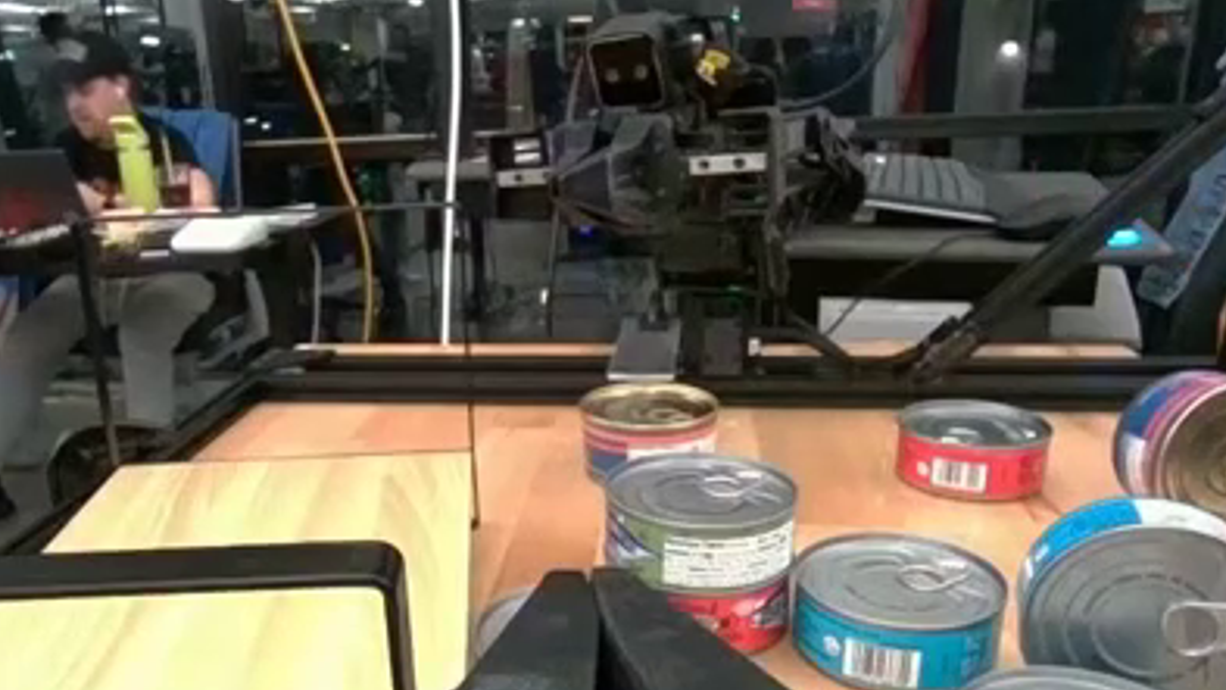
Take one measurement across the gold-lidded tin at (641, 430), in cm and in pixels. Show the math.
True span ~ 8.0 cm
Endpoints: (583, 435), (717, 424)
Apparent span = sqrt((717 - 583)**2 + (435 - 424)**2) = 134 px
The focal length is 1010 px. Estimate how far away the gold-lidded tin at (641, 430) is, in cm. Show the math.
Depth = focal length * true span / apparent span = 1010 * 8.0 / 134 = 60.3 cm
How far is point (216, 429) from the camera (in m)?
0.72
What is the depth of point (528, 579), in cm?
50.2
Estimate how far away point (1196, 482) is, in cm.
50.5
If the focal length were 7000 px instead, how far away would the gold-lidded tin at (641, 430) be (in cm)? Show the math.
Depth = focal length * true span / apparent span = 7000 * 8.0 / 134 = 417.9 cm
